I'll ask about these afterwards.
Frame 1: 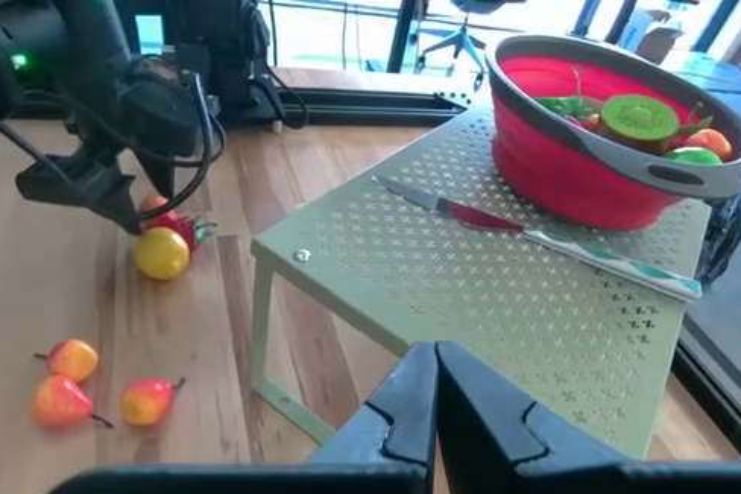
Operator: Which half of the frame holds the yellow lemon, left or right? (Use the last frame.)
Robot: Left.
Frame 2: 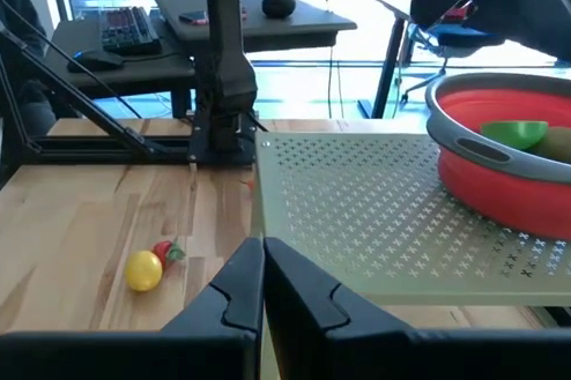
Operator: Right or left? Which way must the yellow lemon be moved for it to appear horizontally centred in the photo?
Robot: Right.
